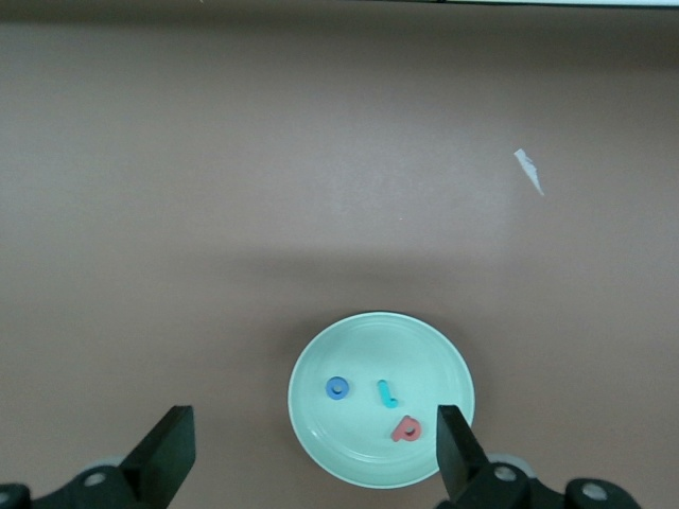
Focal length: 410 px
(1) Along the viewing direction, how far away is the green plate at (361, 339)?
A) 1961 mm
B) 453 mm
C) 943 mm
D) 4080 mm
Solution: B)
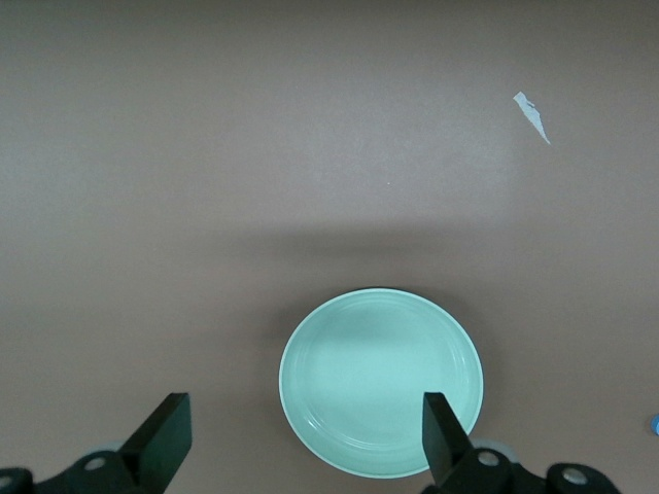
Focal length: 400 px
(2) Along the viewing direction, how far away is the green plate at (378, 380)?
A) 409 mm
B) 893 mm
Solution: A)
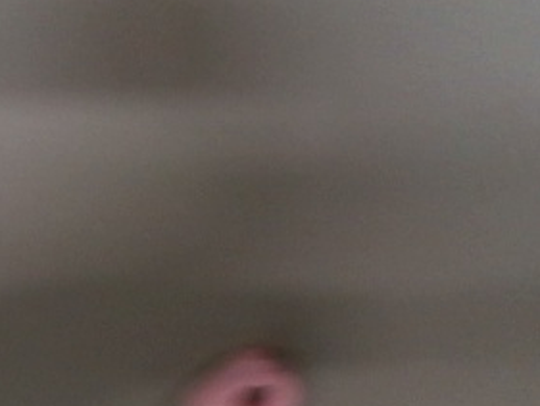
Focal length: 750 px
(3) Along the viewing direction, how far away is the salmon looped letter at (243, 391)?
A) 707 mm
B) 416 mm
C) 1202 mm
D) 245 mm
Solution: D)
